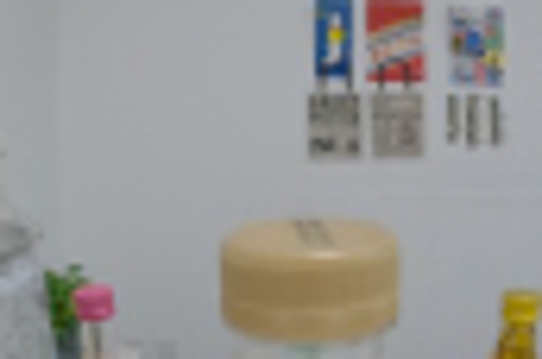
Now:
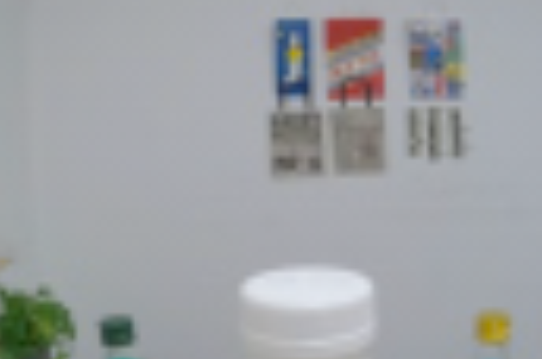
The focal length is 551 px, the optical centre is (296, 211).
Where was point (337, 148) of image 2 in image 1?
[375, 131]
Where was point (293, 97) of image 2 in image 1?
[332, 78]
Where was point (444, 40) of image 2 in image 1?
[485, 27]
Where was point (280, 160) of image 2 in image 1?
[317, 142]
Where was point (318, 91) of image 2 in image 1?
[357, 73]
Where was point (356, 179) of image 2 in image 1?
[393, 164]
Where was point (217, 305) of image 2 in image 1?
hidden
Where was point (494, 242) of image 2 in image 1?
[529, 232]
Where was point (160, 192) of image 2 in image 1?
[193, 170]
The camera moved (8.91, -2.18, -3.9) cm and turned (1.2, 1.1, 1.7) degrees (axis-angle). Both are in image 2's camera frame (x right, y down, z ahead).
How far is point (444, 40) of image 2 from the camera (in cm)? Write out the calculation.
In image 1: (485, 27)
Lens distortion: too large to triangulate
Depth ≈ 190.4 cm
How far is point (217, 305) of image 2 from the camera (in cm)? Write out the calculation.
In image 1: hidden, so can't triangulate
Depth ≈ 203.2 cm
